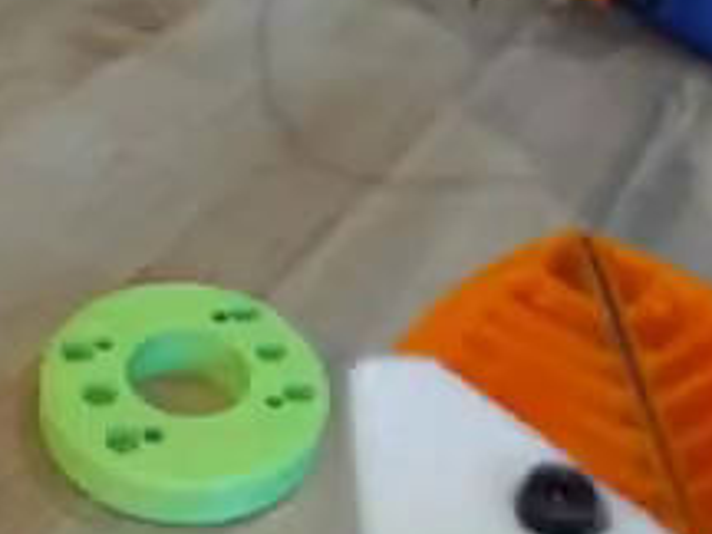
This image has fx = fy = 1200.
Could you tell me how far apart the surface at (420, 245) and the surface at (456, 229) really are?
21 millimetres.
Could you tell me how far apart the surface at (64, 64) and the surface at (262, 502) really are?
264 millimetres.
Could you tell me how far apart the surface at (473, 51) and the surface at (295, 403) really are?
302 millimetres.
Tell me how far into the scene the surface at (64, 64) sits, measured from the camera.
534 millimetres.
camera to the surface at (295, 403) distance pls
367 millimetres.
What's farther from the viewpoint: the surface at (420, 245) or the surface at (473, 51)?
The surface at (473, 51).
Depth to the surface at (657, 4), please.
645 millimetres.
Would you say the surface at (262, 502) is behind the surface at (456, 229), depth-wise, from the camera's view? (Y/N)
N.
